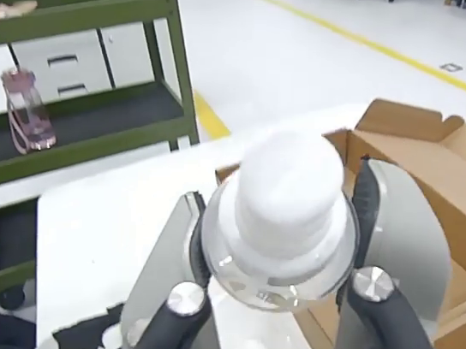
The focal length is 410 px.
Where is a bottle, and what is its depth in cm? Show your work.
Pixel: (31, 131)
Edges: (13, 69), (37, 150)
Span in the image = sqrt((37 - 13)^2 + (150 - 69)^2) = 84 px
Real span: about 20.1 cm
Distance = focal length * real span / span in the image = 410 * 20.1 / 84 = 98.1 cm
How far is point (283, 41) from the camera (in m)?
3.082
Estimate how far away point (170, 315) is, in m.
0.084
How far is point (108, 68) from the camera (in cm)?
178.0
